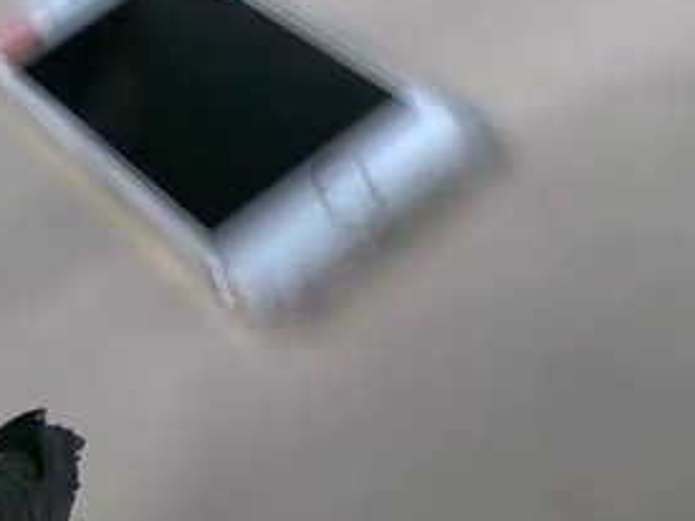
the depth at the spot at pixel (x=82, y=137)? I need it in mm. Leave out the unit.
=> 214
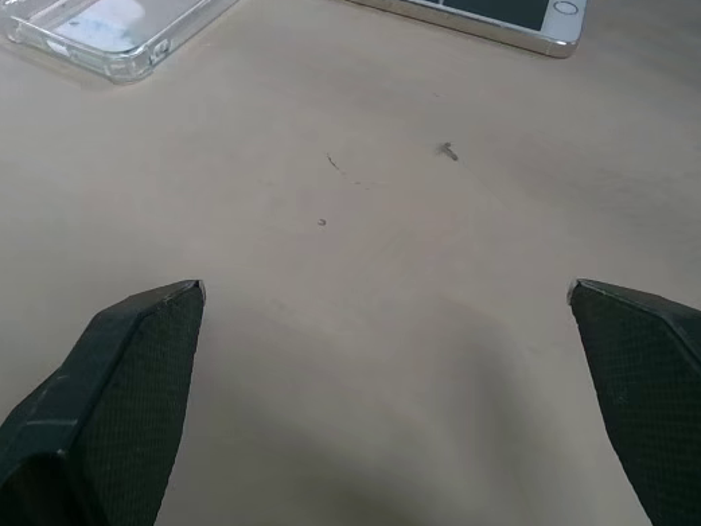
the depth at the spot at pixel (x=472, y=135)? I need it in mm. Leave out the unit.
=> 177
